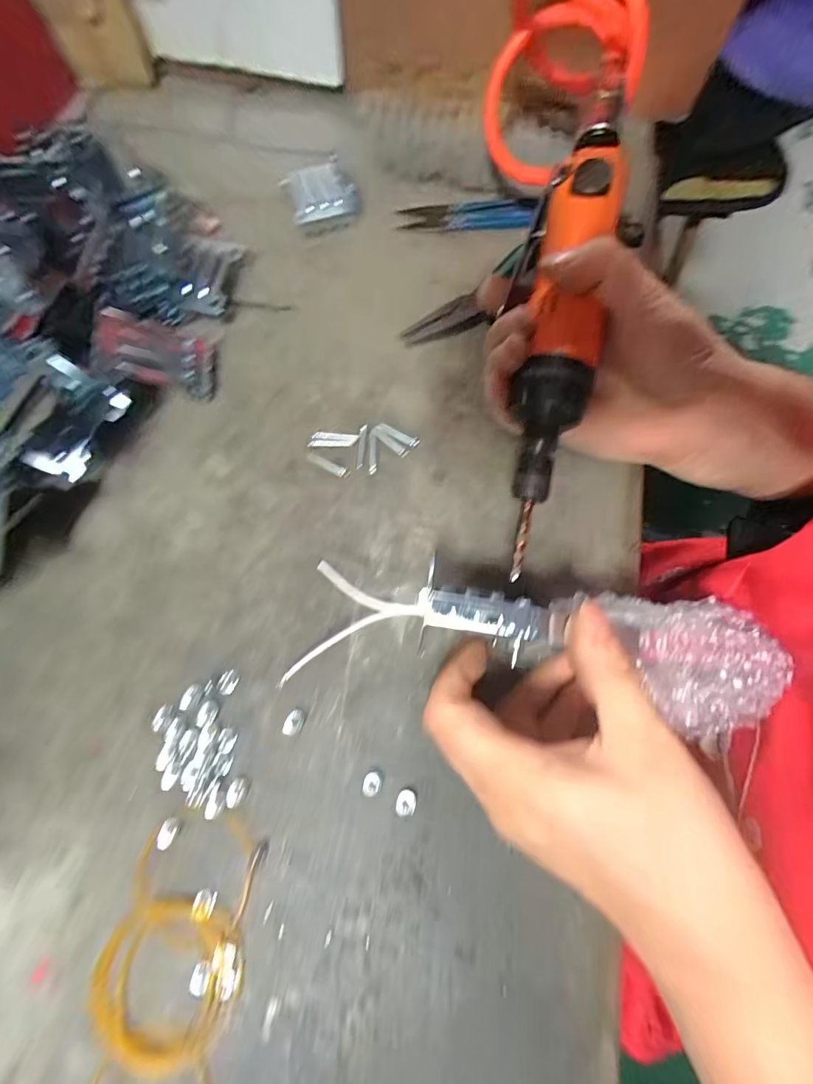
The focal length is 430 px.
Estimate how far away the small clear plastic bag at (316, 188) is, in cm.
32.2
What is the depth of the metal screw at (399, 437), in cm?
26.7
